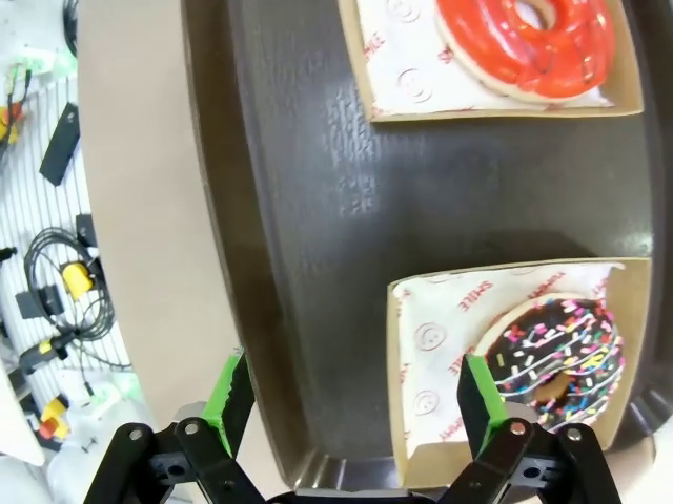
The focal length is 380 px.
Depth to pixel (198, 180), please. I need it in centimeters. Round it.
41 cm
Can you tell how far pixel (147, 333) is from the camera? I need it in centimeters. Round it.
46 cm
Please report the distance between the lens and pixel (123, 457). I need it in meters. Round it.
0.08 m
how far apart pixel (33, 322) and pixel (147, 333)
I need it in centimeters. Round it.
45 cm
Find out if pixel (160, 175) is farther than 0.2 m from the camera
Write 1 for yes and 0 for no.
1
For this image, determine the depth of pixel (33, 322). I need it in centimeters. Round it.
64 cm
